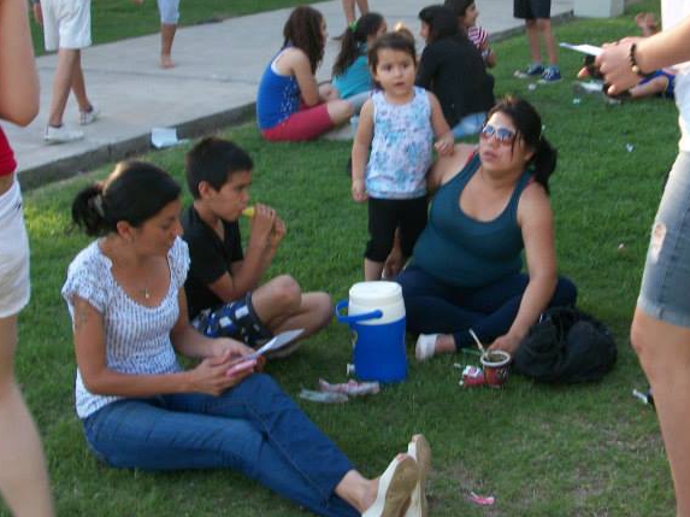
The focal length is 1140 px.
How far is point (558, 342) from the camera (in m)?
4.016
